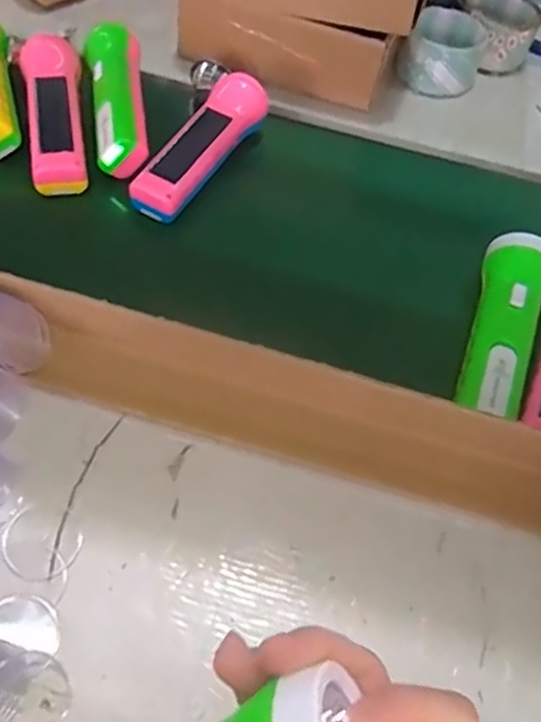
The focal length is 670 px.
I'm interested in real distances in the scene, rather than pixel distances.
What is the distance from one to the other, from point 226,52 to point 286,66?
0.199 ft

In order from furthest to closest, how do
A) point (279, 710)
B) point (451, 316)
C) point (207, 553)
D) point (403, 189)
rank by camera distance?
point (403, 189)
point (451, 316)
point (207, 553)
point (279, 710)

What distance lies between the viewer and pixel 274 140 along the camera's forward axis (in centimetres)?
61.6

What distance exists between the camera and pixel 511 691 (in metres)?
0.379

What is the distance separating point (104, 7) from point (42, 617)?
64.3 cm

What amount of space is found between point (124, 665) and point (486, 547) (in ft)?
0.743

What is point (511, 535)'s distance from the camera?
0.420 m

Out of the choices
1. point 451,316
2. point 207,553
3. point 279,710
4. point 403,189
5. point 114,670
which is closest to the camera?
point 279,710

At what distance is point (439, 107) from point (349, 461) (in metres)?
0.406

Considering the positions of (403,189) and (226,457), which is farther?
(403,189)

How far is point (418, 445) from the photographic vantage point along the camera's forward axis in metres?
0.426

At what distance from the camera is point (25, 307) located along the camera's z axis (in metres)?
0.447

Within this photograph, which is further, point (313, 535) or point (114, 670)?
point (313, 535)

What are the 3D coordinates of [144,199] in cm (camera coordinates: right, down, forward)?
(-10.2, -13.0, 53.4)

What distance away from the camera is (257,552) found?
1.338ft

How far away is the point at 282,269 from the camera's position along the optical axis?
1.957 feet

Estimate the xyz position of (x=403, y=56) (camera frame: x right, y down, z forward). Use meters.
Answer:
(0.132, -0.304, 0.662)

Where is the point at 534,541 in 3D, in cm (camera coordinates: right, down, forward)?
(16.4, 11.2, 41.8)

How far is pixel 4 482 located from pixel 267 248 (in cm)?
30.5

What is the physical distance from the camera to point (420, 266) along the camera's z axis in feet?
1.897

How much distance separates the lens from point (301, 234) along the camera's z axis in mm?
599

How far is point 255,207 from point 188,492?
28.9 cm

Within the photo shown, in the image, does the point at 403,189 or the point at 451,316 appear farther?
the point at 403,189
